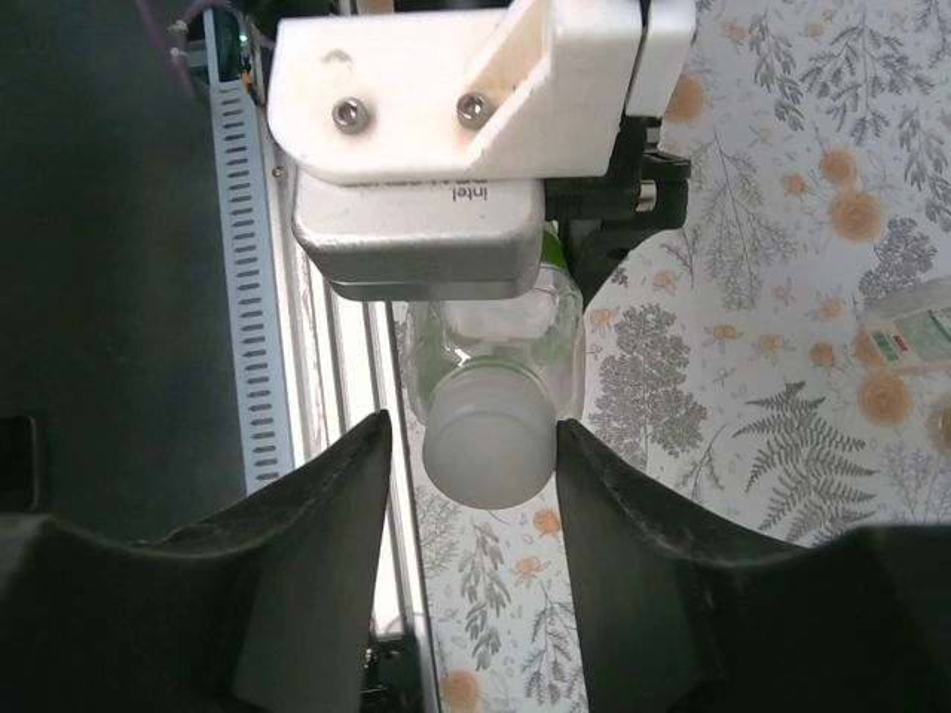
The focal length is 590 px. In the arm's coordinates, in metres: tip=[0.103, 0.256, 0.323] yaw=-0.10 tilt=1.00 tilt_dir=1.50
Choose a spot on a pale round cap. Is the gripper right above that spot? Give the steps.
Pale round cap: at (491, 419)
Spot straight below the gripper: (471, 429)
Error right in the image ≈ 0.005 m
Error up in the image ≈ 0.001 m
Image right, in the arm's axes = (cos(yaw), sin(yaw)) = (cos(-0.10), sin(-0.10)) = (0.995, -0.100)
Image up, in the arm's axes = (-sin(yaw), cos(yaw)) = (0.100, 0.995)
Move = error right × image right + error up × image up = 0.005 × (0.995, -0.100) + 0.001 × (0.100, 0.995) = (0.005, 0.000) m
Target = tip + move = (0.103, 0.256) + (0.005, 0.000) = (0.108, 0.256) m
Length of the move = √(0.005² + 0.000²) = 0.005 m
Lined up (within 0.02 m)? 0.005 < 0.02, so yes
